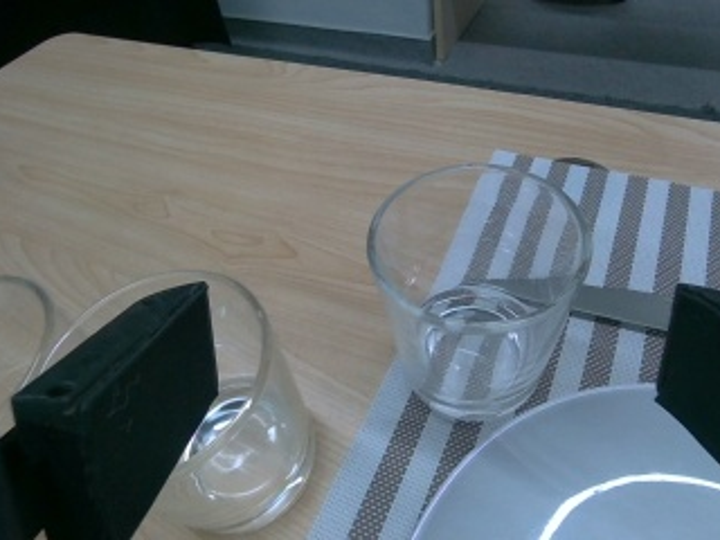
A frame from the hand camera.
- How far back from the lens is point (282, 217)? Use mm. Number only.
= 306
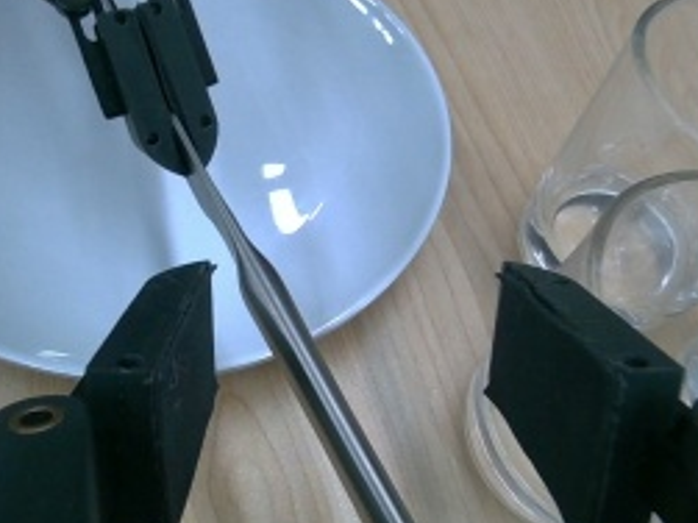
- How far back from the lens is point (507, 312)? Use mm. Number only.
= 96
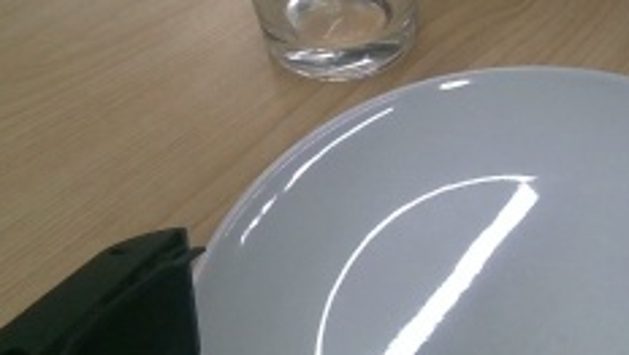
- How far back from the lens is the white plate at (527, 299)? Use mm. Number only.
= 161
